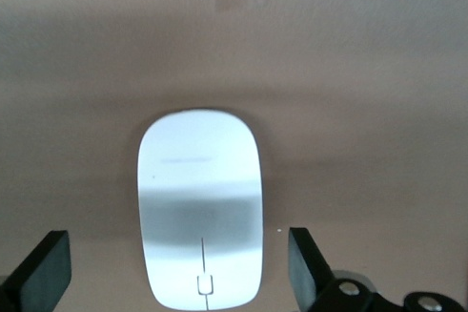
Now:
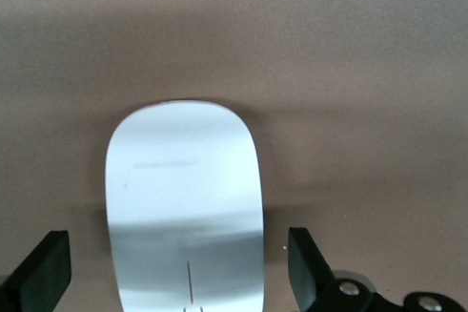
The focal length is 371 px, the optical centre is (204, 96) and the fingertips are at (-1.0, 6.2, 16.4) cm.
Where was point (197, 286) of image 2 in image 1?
[209, 249]
